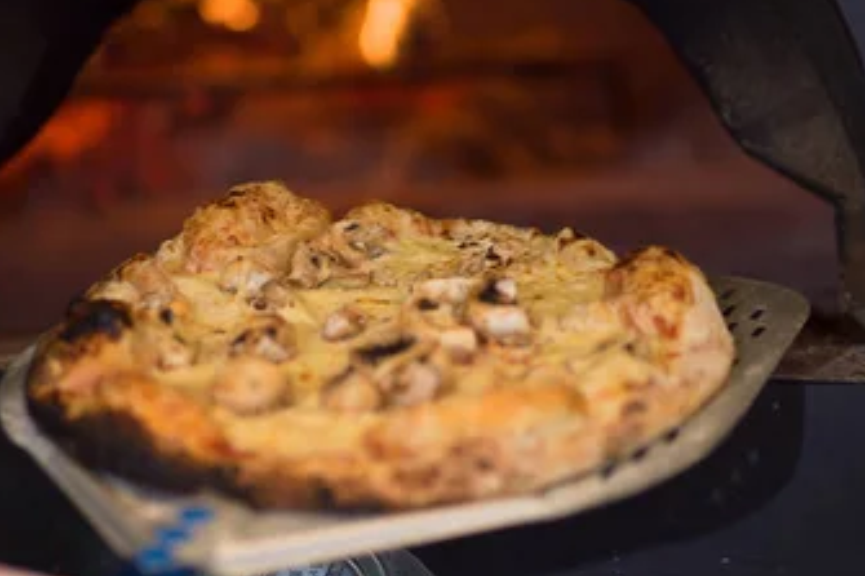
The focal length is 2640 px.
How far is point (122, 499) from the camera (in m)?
1.08
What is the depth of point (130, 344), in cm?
115.8
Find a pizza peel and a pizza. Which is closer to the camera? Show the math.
Pizza peel: pixel (362, 535), depth ≈ 104.2 cm
Pizza: pixel (373, 355), depth ≈ 114.6 cm
Comparison: 104.2 < 114.6
Answer: pizza peel
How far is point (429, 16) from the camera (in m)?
1.86
